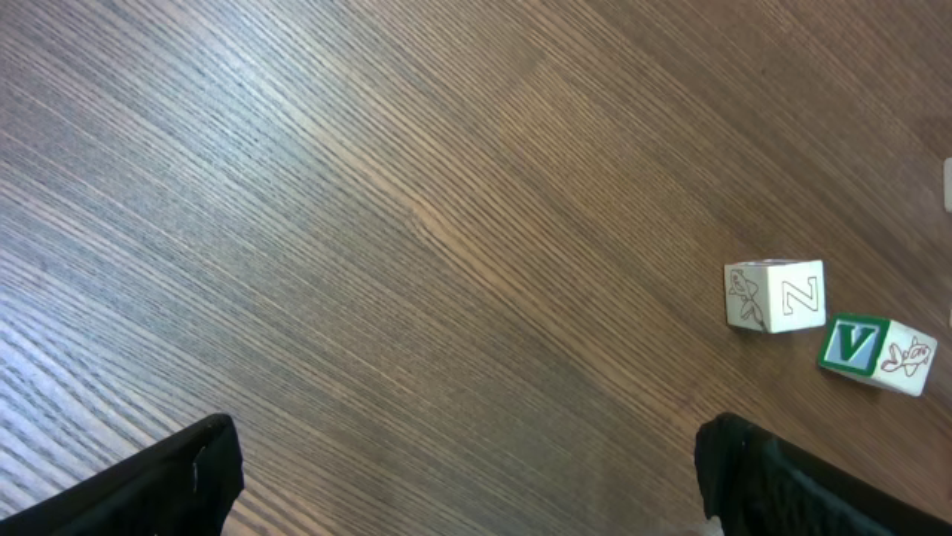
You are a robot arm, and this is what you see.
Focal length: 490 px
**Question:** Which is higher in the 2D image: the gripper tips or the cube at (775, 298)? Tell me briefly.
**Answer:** The cube at (775, 298) is higher in the 2D image.

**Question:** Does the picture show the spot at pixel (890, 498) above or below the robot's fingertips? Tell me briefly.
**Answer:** The spot at pixel (890, 498) appears below the robot's fingertips in the picture.

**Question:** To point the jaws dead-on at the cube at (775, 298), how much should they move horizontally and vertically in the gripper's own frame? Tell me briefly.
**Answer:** Shift 13 centimetres to the right and 3 centimetres down.

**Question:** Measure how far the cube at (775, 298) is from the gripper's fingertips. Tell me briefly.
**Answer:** 18 centimetres.

